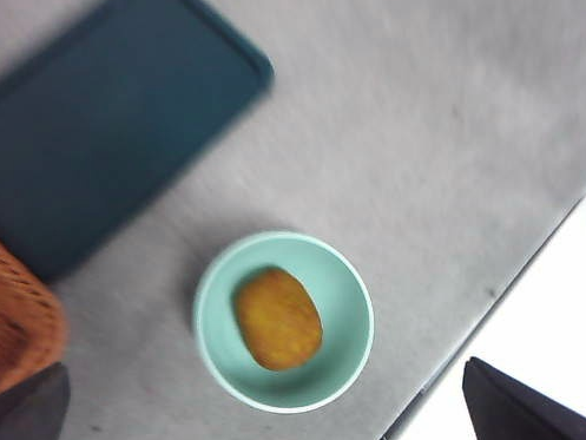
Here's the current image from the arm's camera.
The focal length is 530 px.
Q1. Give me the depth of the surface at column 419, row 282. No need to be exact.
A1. about 44 cm

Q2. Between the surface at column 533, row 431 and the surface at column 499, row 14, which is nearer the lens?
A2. the surface at column 533, row 431

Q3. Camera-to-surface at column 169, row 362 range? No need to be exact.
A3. about 39 cm

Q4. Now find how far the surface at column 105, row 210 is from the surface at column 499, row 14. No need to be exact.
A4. about 41 cm

